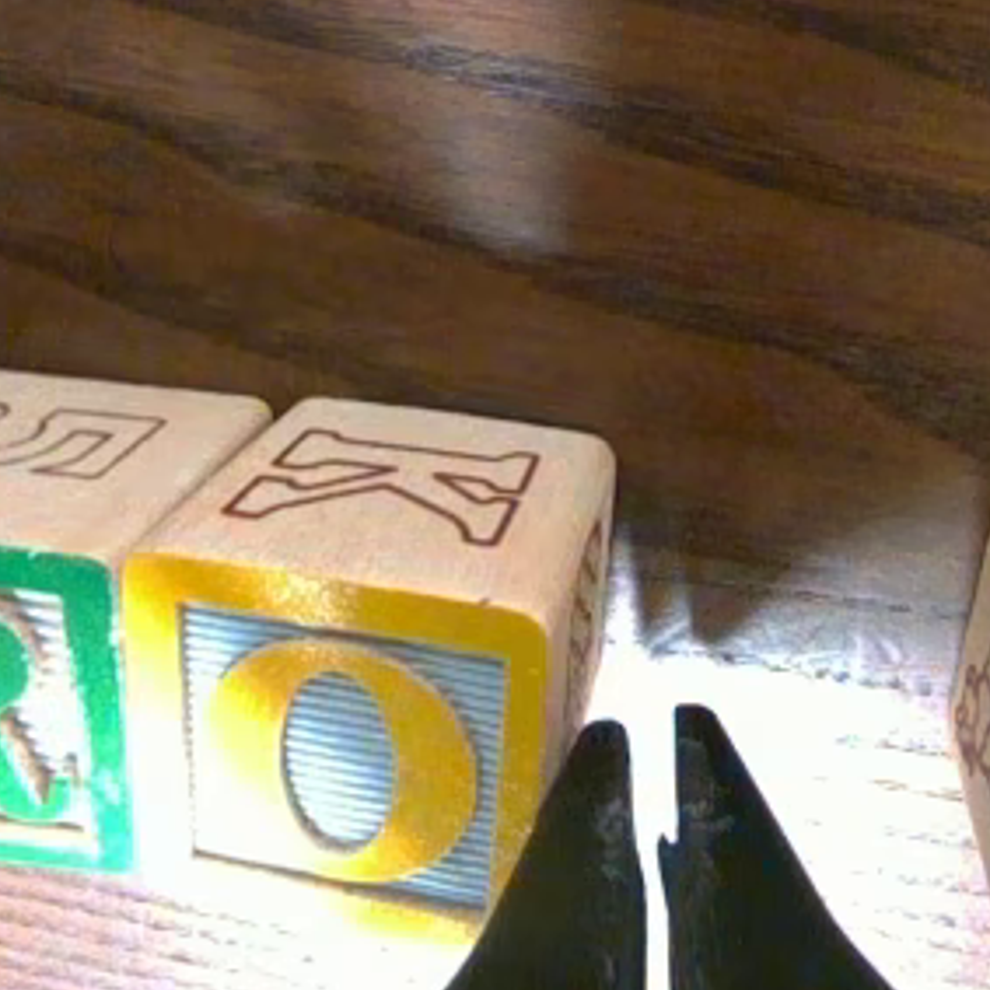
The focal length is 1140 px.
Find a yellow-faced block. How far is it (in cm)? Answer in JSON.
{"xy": [369, 578], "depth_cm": 7.6}
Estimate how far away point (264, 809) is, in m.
0.082
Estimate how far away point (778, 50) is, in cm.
8.8
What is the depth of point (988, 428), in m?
0.096
